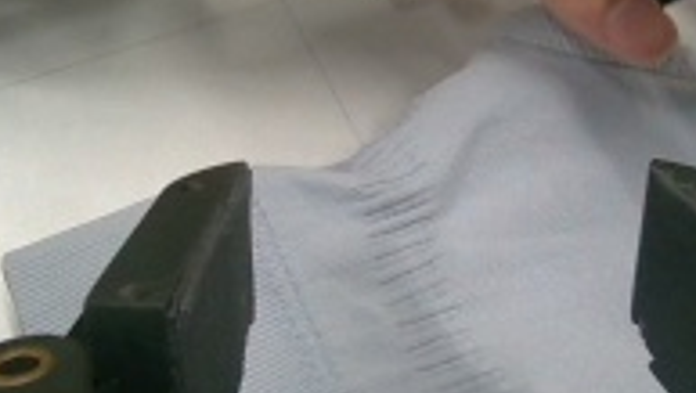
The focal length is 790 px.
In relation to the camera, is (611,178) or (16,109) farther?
(16,109)

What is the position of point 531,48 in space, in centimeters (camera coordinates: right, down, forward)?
(5.0, -4.0, 21.0)

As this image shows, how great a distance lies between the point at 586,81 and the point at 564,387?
0.265ft

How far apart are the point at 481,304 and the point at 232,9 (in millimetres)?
132

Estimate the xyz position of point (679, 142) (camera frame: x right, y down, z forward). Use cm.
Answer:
(8.5, -1.4, 19.7)

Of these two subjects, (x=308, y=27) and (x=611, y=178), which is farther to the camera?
(x=308, y=27)

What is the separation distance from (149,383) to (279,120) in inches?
6.47

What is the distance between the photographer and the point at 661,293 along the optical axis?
0.095m

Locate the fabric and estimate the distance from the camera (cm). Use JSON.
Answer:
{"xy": [459, 340], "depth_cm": 18.9}

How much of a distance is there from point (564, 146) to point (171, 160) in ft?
0.360

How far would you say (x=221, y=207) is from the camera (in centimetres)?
9.1

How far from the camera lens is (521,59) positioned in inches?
8.23

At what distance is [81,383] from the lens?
6.5 centimetres

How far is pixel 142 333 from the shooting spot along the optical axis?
0.071m

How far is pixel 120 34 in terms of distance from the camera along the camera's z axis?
0.257 metres

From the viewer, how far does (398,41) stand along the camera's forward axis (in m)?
0.247

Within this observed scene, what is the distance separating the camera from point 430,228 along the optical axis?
0.671 ft

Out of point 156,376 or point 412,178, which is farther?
point 412,178
